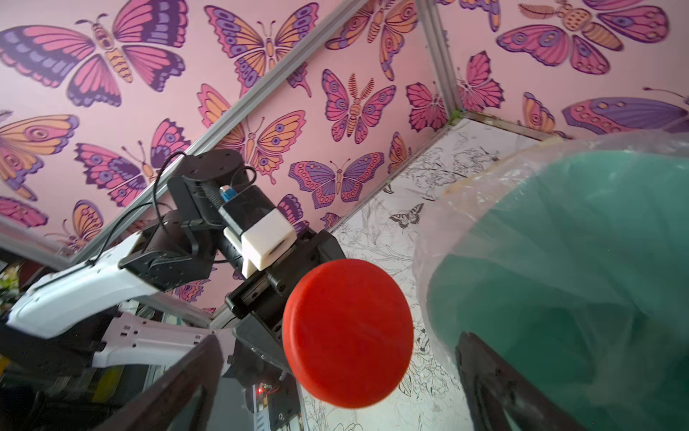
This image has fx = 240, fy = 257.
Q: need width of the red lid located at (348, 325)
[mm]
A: 63 mm
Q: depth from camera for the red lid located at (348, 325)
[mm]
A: 110 mm
